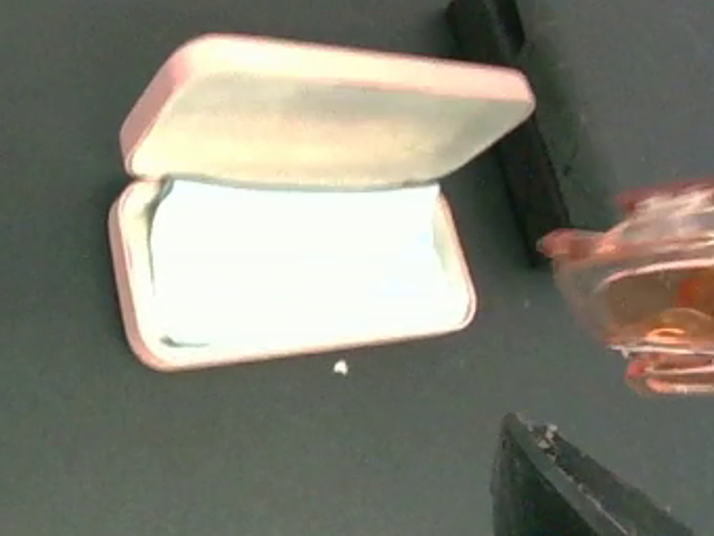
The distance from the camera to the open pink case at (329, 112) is 30.6 cm.
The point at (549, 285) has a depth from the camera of 44.0 cm.
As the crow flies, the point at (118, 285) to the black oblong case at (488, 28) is 26.0 cm.
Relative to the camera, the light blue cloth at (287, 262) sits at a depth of 33.8 cm.
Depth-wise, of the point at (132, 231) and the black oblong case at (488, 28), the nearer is the point at (132, 231).
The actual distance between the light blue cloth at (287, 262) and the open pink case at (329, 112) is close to 6.7 cm.
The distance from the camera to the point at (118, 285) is 28.7 cm.
